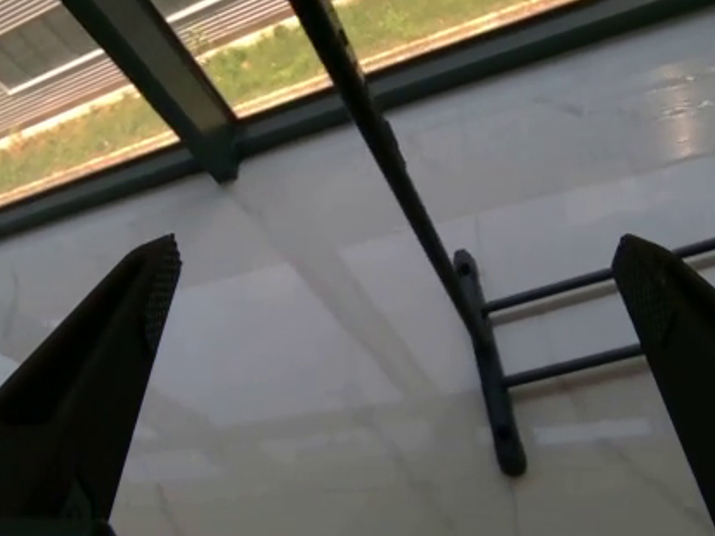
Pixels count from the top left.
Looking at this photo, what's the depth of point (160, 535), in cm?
Around 75.0 centimeters.
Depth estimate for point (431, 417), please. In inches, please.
Around 27.5 inches.
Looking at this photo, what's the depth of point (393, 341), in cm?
Around 78.2 centimeters.
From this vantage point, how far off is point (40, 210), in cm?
Around 129.6 centimeters.
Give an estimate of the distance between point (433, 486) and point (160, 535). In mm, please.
Around 381 millimeters.
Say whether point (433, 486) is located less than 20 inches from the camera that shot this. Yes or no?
No.
